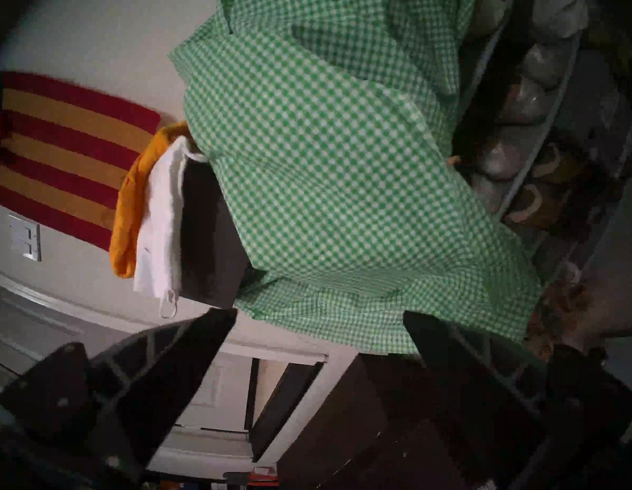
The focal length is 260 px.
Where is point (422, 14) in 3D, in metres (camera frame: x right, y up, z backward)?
(0.093, 0.204, -0.190)

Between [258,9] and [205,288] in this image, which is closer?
[258,9]

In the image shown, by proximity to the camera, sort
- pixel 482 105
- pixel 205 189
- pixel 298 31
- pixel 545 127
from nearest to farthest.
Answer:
pixel 298 31 < pixel 205 189 < pixel 545 127 < pixel 482 105

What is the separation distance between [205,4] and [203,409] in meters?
1.613

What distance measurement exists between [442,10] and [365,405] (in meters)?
0.966

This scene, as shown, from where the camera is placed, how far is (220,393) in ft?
4.317

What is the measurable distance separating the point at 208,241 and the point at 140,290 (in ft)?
0.302

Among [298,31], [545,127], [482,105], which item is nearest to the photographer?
[298,31]

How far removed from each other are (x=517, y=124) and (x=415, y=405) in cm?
85.1

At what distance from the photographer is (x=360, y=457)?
77.9cm

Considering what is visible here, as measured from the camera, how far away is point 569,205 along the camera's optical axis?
1.450 feet

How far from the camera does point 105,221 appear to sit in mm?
542

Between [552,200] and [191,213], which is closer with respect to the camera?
[191,213]

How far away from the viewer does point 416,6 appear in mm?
183

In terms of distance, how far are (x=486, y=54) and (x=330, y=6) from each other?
246 millimetres

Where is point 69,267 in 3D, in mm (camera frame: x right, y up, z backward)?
(-653, -57, -579)

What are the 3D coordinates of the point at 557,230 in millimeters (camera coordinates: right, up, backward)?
(539, 35, -492)

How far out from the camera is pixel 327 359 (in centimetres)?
90.2

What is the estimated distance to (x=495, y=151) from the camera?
364 mm

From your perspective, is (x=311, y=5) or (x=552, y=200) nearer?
(x=311, y=5)

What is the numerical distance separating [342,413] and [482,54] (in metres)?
1.066

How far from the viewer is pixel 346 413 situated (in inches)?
34.42

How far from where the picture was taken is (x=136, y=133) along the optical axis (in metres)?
0.485
